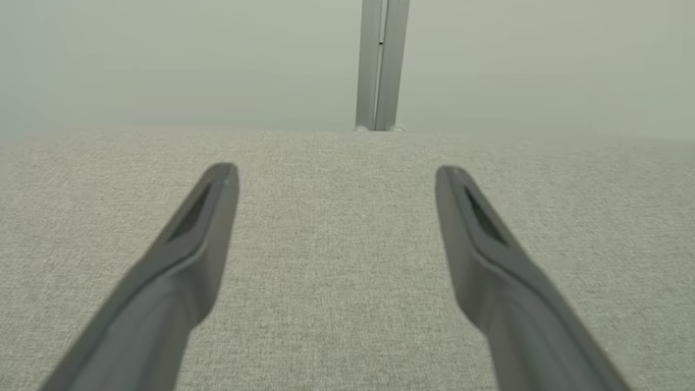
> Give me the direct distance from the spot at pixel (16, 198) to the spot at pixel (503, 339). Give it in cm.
about 42.8 cm
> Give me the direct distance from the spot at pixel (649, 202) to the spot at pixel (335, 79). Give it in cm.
about 53.6 cm
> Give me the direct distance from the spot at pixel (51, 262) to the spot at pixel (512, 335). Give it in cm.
about 32.8 cm
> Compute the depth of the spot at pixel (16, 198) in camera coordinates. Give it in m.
about 0.381 m
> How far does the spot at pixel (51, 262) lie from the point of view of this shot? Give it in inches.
about 12.4 in
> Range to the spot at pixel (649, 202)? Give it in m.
about 0.414 m
